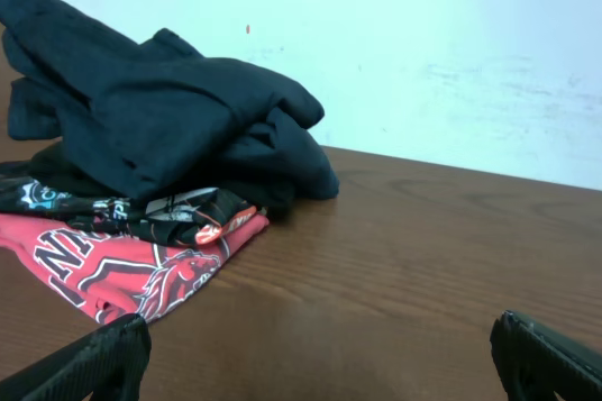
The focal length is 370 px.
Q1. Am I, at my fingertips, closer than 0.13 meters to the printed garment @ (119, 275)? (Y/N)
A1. N

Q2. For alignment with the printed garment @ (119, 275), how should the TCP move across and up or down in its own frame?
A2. left by 0.162 meters / down by 0.107 meters

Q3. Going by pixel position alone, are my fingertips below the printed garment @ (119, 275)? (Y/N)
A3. Y

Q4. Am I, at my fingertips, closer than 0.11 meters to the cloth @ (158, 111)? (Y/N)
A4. N

